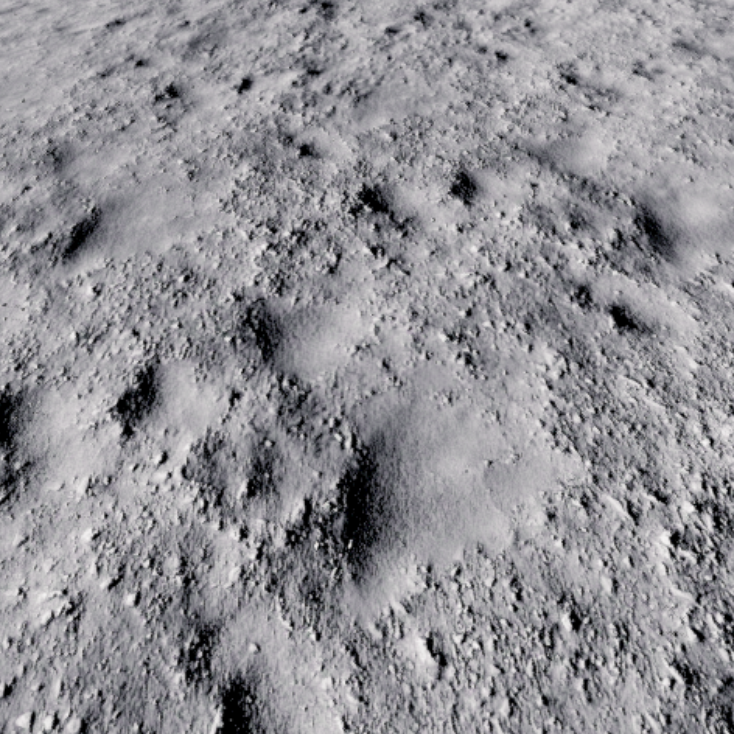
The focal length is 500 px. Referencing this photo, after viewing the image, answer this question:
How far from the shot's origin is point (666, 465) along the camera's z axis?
143 inches

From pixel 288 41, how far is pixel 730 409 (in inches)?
340

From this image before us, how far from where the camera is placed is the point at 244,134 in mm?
6495

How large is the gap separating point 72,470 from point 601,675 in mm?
3571

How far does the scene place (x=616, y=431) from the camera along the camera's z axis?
3.80 m

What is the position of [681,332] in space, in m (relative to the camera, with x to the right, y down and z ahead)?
(2.60, -0.29, 4.39)

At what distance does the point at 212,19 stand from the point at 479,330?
29.6 ft

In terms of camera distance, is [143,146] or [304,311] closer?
[304,311]

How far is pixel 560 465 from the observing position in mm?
3607

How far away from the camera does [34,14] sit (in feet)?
31.4

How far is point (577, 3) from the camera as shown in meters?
9.60

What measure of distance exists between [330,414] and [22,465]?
227 cm

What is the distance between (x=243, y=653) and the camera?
9.14 ft

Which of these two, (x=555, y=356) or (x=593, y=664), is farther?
(x=555, y=356)

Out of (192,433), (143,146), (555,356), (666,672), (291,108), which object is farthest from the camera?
(291,108)

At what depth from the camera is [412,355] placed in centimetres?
416

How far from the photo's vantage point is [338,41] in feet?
28.3

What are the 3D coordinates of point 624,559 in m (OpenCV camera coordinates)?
(1.59, 1.20, 3.23)

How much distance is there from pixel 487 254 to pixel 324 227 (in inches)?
66.1

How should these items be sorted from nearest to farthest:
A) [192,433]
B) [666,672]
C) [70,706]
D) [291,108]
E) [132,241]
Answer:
[70,706], [666,672], [192,433], [132,241], [291,108]

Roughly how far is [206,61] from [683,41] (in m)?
7.53

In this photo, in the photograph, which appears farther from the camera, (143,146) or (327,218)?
(143,146)

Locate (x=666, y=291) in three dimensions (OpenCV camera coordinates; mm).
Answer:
(2637, -668, 4680)
